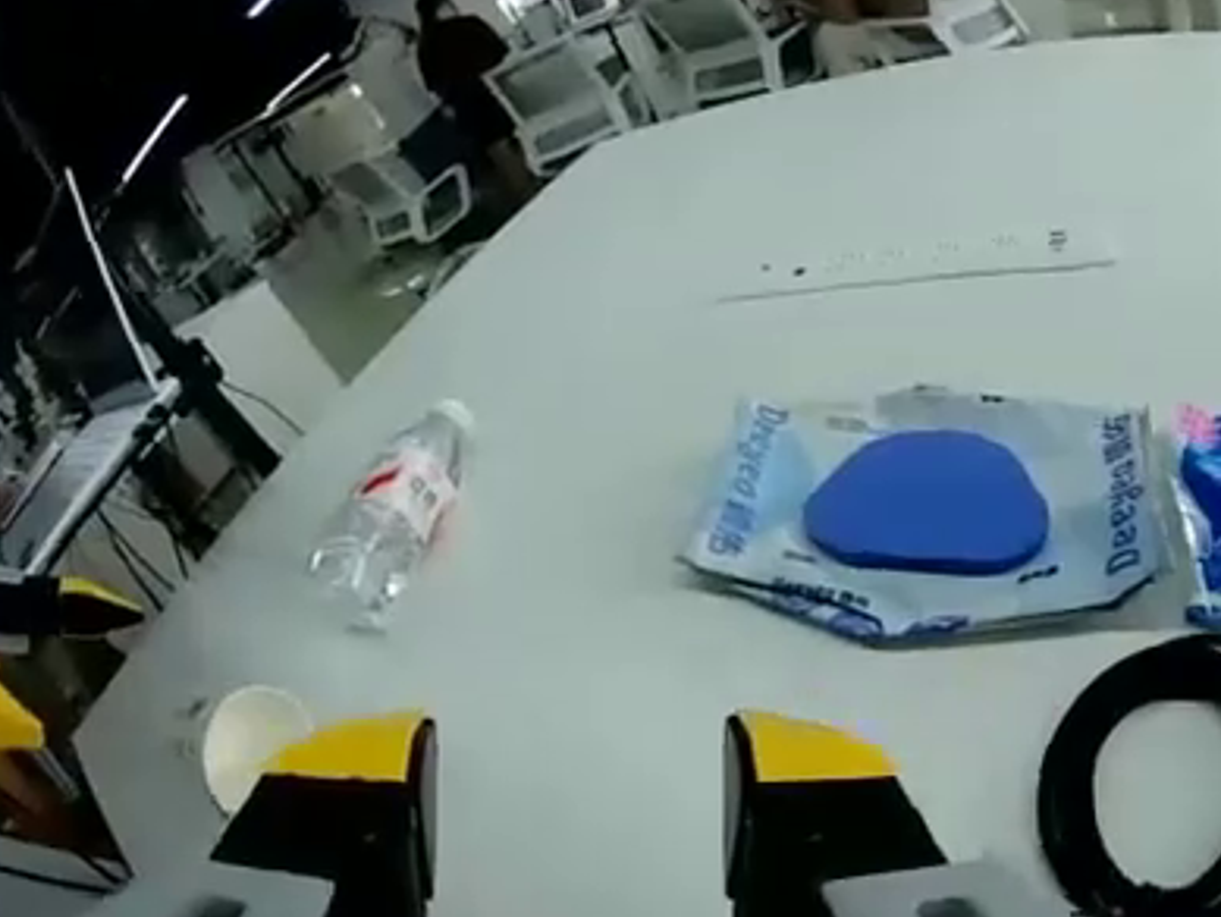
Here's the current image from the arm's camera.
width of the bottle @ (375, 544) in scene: 56 mm
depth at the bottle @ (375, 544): 384 mm
